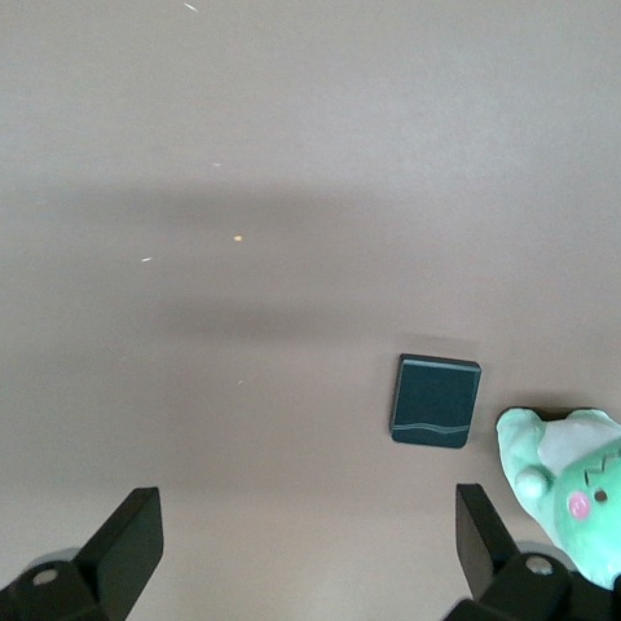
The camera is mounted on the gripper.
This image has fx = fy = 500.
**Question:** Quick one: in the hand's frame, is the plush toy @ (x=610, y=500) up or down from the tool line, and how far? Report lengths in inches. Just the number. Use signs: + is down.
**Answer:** 3.1

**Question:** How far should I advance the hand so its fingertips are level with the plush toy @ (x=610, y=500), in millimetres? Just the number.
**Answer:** 144

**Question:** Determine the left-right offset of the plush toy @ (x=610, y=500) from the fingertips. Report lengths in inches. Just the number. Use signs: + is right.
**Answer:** 7.2

